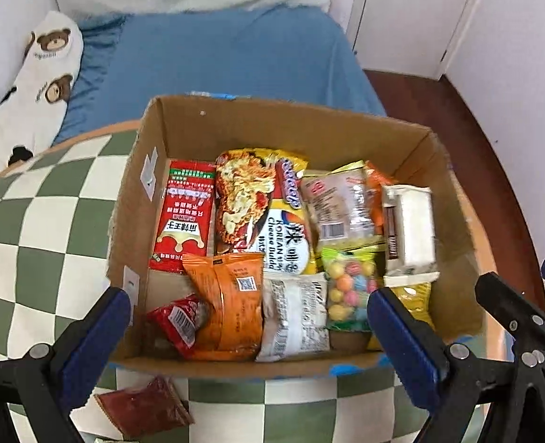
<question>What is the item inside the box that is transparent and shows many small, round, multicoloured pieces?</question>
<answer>It appears to be a clear packet of round, colourful sweets.</answer>
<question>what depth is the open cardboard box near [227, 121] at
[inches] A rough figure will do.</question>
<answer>16 in.</answer>
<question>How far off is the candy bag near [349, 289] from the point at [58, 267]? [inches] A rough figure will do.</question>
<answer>16 in.</answer>
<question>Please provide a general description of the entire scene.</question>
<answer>An open box holding a variety of colourful packets stands on a checkered surface, with a dark red packet lying outside it. Dark gripper parts reach in from both sides of the view. Blue fabric and a white item with brown animal faces are visible in the background.</answer>
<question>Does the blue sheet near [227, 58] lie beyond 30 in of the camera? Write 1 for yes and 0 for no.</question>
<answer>1</answer>
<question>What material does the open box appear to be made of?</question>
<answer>The open box appears to be made of cardboard.</answer>
